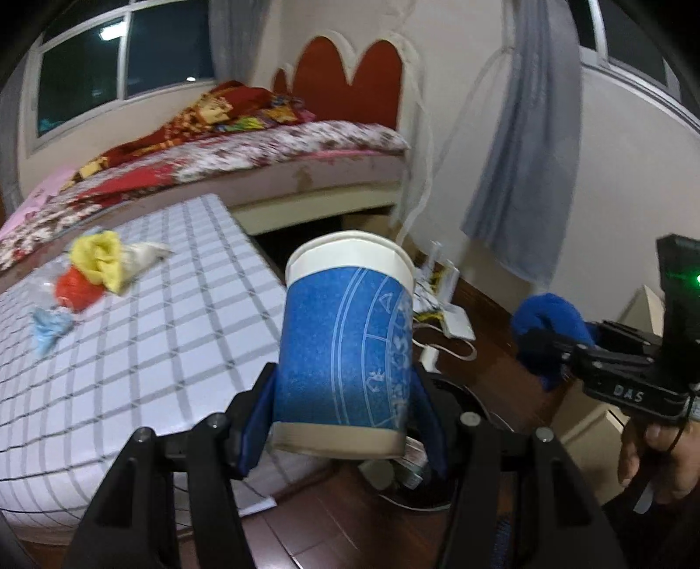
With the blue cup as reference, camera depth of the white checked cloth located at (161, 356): farther.
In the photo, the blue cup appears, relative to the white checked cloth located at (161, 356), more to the right.
